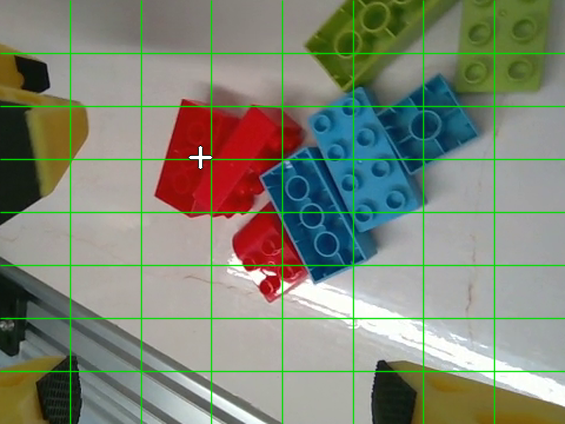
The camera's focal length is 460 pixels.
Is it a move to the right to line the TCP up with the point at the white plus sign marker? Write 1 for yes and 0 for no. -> 0
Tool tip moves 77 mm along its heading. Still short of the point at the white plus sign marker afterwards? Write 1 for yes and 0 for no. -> 1
